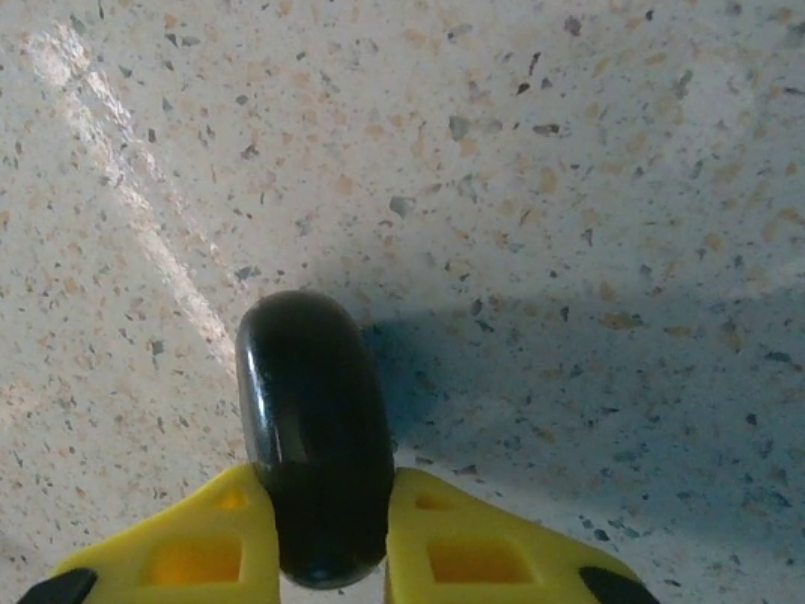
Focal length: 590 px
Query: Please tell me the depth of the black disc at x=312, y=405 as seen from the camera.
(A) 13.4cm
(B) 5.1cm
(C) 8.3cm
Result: (C) 8.3cm
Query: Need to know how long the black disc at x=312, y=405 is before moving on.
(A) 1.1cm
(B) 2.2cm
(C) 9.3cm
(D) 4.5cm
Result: (D) 4.5cm
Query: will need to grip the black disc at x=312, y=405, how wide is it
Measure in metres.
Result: 0.021m.
